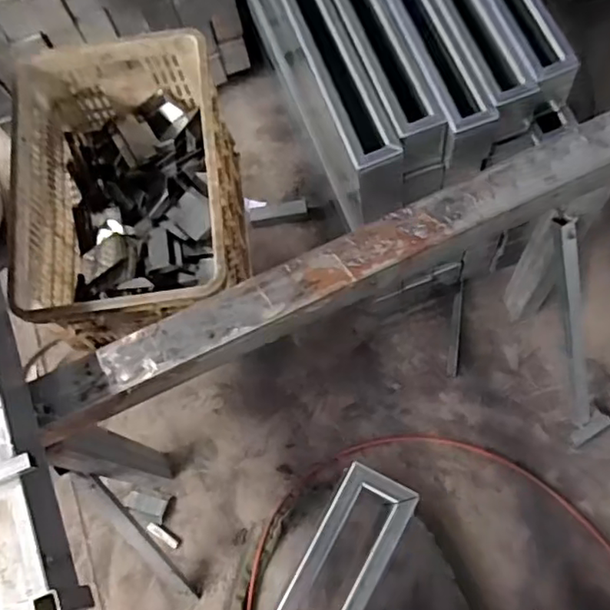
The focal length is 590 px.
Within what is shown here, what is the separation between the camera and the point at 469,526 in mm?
1325

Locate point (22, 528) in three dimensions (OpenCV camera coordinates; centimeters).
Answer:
(-35.3, 28.4, 72.0)

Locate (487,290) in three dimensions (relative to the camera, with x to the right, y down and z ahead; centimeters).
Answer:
(49.0, -3.0, 156.6)

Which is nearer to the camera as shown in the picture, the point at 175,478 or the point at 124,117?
the point at 124,117

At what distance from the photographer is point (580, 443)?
4.424 feet

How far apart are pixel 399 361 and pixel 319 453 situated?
31.2 cm

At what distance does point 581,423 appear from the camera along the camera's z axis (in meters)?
1.357

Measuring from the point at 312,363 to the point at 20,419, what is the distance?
821 millimetres

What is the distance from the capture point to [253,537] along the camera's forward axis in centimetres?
136.8

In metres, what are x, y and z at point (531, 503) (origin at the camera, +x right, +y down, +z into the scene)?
(0.542, 0.476, 1.307)

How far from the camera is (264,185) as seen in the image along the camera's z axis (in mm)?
1767

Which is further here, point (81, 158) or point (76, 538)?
point (76, 538)

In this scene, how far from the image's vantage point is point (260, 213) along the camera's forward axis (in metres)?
1.687

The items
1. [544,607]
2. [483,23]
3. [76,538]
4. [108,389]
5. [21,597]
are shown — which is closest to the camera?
[21,597]

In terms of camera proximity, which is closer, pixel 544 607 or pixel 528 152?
pixel 528 152

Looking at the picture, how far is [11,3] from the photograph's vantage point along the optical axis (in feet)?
4.948

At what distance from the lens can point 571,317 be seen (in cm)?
117.6

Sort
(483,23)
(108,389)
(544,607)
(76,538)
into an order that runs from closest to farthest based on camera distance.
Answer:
(108,389) → (483,23) → (544,607) → (76,538)

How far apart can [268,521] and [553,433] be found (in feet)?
2.416

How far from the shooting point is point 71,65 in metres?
1.203

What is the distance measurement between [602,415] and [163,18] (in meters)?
1.460

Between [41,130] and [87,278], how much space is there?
0.887 feet

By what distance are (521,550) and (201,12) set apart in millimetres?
1546
